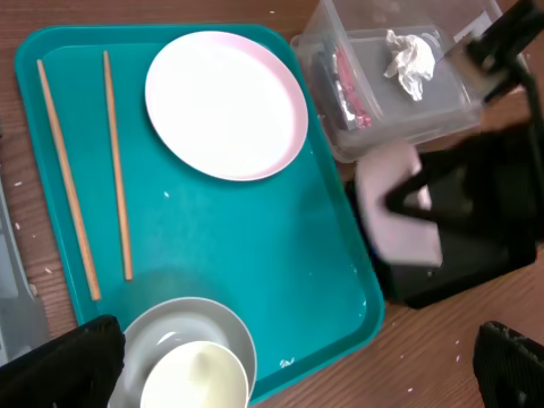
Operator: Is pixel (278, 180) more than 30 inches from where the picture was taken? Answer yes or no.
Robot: No
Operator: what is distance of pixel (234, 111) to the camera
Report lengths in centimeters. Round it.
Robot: 44 centimeters
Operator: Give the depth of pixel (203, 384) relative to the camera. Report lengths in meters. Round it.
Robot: 0.27 meters
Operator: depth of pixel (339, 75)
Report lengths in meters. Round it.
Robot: 0.44 meters
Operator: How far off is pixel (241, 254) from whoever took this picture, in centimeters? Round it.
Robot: 40 centimeters
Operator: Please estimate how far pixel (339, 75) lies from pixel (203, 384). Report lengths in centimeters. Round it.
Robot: 36 centimeters
